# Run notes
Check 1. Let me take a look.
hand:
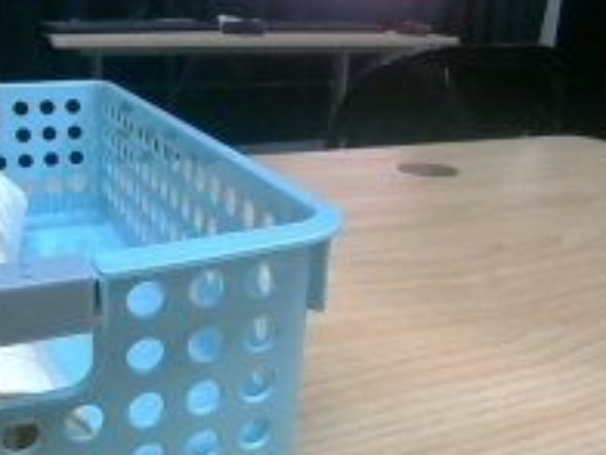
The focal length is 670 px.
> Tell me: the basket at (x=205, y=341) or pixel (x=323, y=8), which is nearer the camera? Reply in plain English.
When the basket at (x=205, y=341) and pixel (x=323, y=8) are compared by distance to the camera, the closer is the basket at (x=205, y=341).
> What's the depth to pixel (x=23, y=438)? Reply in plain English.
The estimated depth of pixel (x=23, y=438) from the camera is 16.5cm.
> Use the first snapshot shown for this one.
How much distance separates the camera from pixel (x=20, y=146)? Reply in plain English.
Along the camera's viewing axis, pixel (x=20, y=146) is 38.4cm out.
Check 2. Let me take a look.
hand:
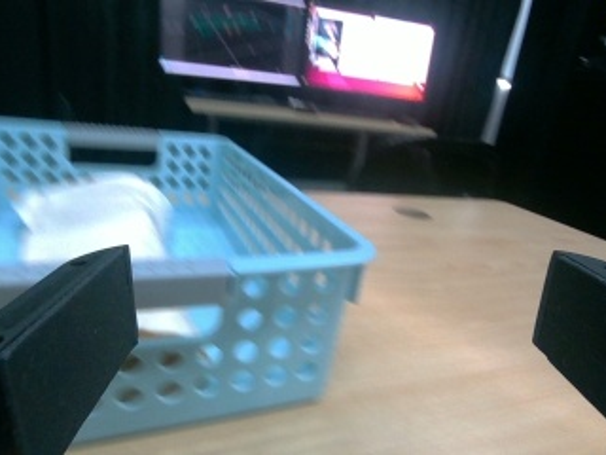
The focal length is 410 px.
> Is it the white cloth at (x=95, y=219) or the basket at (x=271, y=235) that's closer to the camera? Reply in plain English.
Between the basket at (x=271, y=235) and the white cloth at (x=95, y=219), the nearer to the camera turns out to be the white cloth.
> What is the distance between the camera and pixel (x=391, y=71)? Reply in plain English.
Pixel (x=391, y=71) has a depth from the camera of 193.9cm.
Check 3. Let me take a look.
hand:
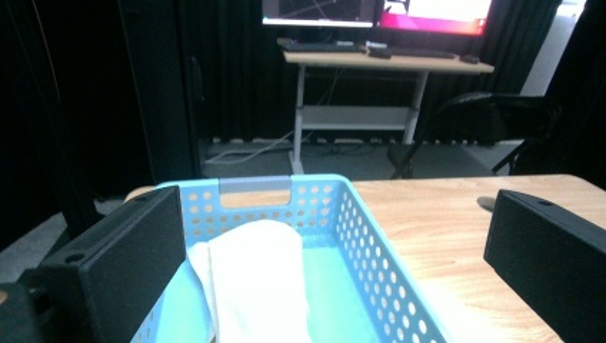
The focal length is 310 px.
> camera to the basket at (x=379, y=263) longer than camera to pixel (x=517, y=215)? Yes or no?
yes
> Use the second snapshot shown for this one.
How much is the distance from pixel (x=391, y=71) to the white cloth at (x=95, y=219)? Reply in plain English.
The real-world distance between pixel (x=391, y=71) and the white cloth at (x=95, y=219) is approximately 193.1cm.
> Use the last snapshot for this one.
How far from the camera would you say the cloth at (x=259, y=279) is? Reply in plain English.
The cloth at (x=259, y=279) lies at roughly 26.2cm from the camera.
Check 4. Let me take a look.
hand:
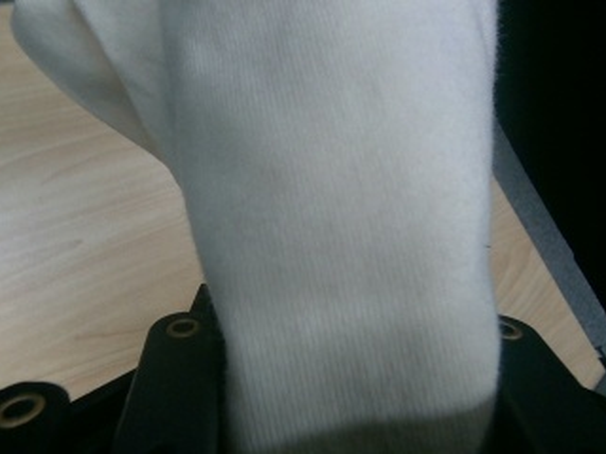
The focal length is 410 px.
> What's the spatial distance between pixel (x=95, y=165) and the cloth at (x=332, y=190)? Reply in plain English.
A straight line from pixel (x=95, y=165) to the cloth at (x=332, y=190) would be 26.7cm long.
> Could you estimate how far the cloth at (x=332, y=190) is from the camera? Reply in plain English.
The estimated depth of the cloth at (x=332, y=190) from the camera is 6.4cm.
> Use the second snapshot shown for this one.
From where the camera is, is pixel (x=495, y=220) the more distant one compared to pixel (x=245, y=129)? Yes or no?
no
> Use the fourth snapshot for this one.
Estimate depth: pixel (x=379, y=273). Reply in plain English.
The camera is separated from pixel (x=379, y=273) by 6.4cm.
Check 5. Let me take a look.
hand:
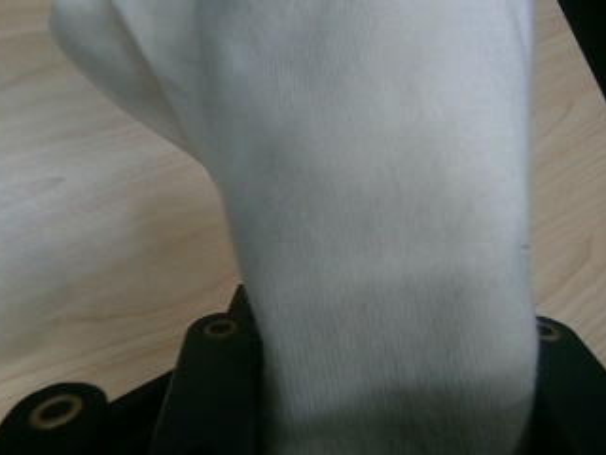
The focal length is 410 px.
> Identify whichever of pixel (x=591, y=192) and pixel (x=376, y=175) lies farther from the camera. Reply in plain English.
Of pixel (x=591, y=192) and pixel (x=376, y=175), the one with the larger depth is pixel (x=591, y=192).
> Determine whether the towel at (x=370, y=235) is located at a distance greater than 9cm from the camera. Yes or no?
no
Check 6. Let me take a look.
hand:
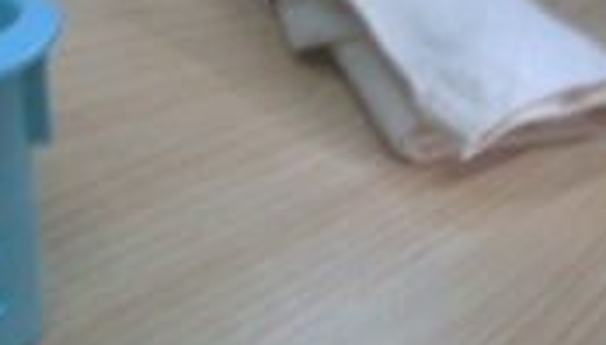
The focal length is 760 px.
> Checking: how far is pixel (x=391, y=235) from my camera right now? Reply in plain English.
From the look of it, pixel (x=391, y=235) is 22.0cm from the camera.
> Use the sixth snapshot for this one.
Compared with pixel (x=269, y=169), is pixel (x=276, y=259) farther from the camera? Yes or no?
no
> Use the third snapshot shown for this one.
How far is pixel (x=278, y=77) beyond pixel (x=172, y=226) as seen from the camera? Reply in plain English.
Along the viewing axis, pixel (x=278, y=77) lies beyond pixel (x=172, y=226) by 196.9cm.
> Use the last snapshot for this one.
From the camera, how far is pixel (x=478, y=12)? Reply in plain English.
From the lens, pixel (x=478, y=12) is about 25.1cm away.
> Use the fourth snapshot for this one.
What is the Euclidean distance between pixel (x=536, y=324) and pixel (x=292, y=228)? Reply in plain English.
The 3D distance between pixel (x=536, y=324) and pixel (x=292, y=228) comes to 41.4cm.
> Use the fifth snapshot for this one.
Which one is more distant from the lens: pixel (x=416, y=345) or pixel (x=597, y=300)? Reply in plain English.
When pixel (x=416, y=345) and pixel (x=597, y=300) are compared by camera distance, the farther is pixel (x=597, y=300).
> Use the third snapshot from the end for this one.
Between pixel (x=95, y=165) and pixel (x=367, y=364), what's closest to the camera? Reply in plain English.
Of pixel (x=95, y=165) and pixel (x=367, y=364), the lower depth value goes to pixel (x=367, y=364).
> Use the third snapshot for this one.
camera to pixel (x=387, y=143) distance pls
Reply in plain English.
The depth at pixel (x=387, y=143) is 242.3cm.
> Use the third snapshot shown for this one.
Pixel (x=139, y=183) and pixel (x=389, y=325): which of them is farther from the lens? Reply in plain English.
Seen from the camera, of pixel (x=139, y=183) and pixel (x=389, y=325) the further one is pixel (x=139, y=183).
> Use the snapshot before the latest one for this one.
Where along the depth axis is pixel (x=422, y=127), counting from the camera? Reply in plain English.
The range from the camera to pixel (x=422, y=127) is 6.2cm.
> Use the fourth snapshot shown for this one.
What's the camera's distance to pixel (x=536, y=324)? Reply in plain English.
The camera sees pixel (x=536, y=324) at a depth of 40.1cm.
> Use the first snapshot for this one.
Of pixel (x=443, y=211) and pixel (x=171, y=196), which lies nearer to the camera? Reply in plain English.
Of pixel (x=443, y=211) and pixel (x=171, y=196), the camera is closer to pixel (x=171, y=196).
